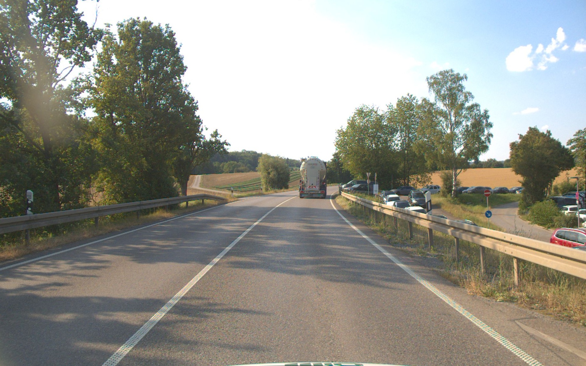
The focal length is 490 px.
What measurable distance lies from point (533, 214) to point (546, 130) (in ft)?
101

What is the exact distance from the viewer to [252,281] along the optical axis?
743 centimetres

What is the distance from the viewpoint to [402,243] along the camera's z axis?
12673mm

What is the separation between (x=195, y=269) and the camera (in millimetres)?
8566

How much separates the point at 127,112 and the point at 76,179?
307 inches

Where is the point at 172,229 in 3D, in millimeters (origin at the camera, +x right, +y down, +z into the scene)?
(-4008, 1510, 15737)

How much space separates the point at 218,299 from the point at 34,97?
49.0 feet

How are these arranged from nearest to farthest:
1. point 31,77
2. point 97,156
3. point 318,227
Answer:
point 318,227 → point 31,77 → point 97,156

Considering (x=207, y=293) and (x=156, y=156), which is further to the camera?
(x=156, y=156)

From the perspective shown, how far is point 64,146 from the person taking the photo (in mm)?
19187

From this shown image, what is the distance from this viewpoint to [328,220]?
19498mm

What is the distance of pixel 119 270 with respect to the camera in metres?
8.38

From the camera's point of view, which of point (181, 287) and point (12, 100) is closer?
point (181, 287)

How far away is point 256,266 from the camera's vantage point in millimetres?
8764

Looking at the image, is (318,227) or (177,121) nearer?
(318,227)

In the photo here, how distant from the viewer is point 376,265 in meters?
8.97

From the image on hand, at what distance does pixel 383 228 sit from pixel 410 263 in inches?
282

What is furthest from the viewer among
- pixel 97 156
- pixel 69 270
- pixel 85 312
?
pixel 97 156

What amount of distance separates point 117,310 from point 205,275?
2317mm

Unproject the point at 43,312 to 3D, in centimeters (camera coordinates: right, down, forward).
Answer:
(-297, 148, 577)

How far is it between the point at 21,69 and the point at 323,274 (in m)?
14.1

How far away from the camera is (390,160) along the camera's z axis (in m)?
79.5

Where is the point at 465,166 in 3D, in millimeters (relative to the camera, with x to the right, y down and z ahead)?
(20110, -1531, 59060)
